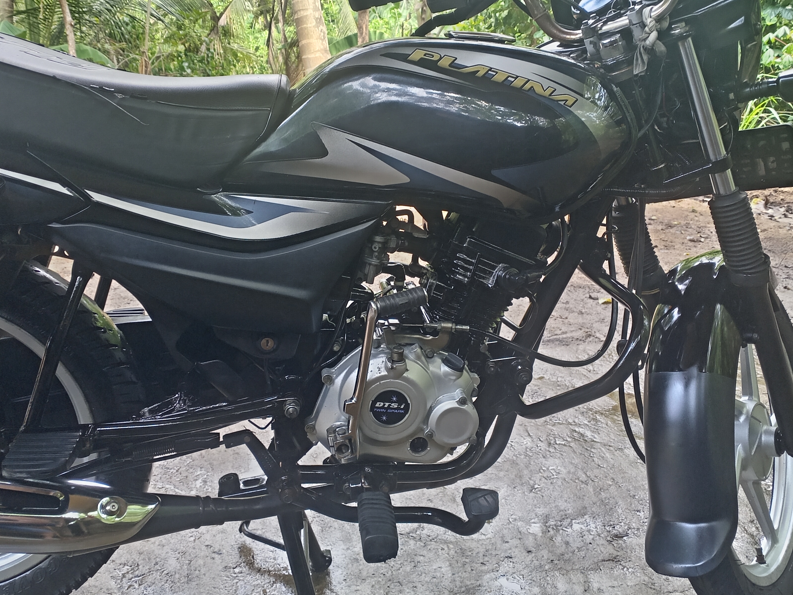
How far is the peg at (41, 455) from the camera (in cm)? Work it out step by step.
Edges: (3, 474), (80, 433)
True size ≈ 10.1 cm
Apparent size = sqrt((80 - 3)^2 + (474 - 433)^2) = 87 px
Focal length ≈ 790 px
Depth = focal length * true size / apparent size = 790 * 10.1 / 87 = 91.7 cm
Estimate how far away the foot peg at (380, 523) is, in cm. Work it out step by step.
Edges: (373, 491), (382, 562)
True size ≈ 8.9 cm
Apparent size = sqrt((382 - 373)^2 + (562 - 491)^2) = 72 px
Depth = focal length * true size / apparent size = 790 * 8.9 / 72 = 97.7 cm
